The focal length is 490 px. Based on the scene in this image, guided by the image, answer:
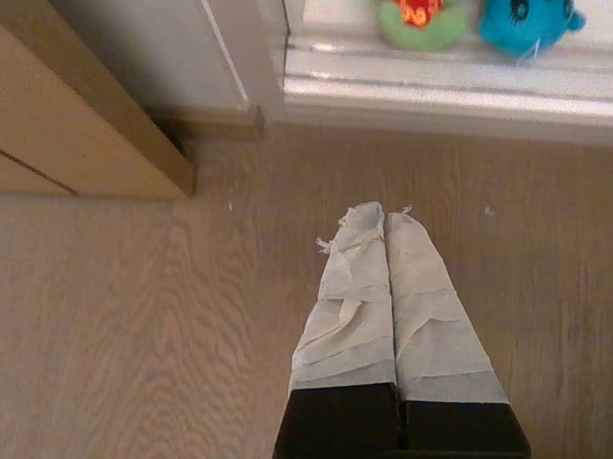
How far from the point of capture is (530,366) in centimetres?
61.6

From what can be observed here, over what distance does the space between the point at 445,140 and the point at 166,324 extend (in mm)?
463

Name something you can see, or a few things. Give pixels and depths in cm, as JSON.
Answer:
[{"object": "wood-grain floor", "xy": [77, 342], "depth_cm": 67.2}]

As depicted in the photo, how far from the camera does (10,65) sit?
0.343 m

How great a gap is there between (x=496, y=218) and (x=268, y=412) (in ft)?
1.319

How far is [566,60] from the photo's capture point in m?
0.628

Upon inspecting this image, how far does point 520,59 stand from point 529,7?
8.1 cm

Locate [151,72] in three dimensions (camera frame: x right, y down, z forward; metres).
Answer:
(-0.176, -0.179, 0.571)

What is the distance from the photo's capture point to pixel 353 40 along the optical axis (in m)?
0.657

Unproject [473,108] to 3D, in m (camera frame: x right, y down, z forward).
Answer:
(0.220, -0.159, 0.637)

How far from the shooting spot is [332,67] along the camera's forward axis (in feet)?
2.141

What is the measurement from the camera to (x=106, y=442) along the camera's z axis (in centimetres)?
64.2

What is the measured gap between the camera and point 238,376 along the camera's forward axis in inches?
25.32

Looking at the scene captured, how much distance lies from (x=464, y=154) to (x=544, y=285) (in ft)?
0.693

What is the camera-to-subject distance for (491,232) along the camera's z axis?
0.658 meters
